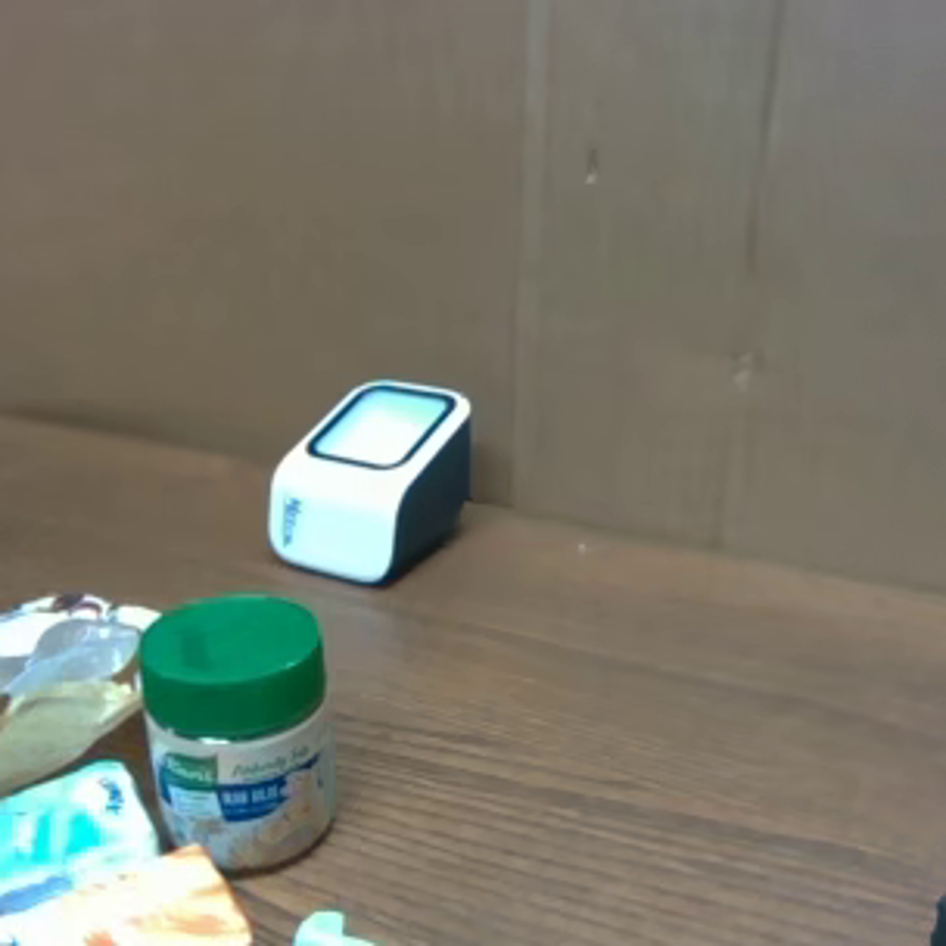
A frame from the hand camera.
the jar located at [234, 683] measured length: 98 mm
the jar located at [234, 683] - width: 63 mm
